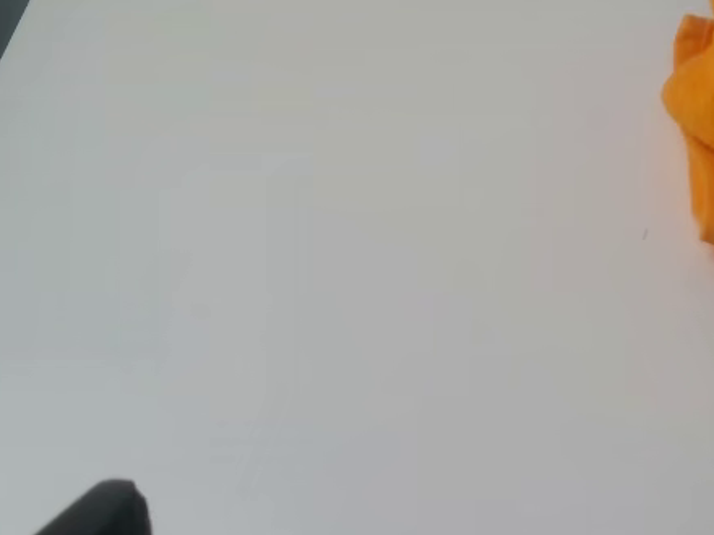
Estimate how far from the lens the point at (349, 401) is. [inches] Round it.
17 in
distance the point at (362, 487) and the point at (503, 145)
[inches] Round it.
8 in
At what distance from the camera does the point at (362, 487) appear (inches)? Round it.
16 in
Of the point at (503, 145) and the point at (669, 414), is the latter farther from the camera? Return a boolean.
false
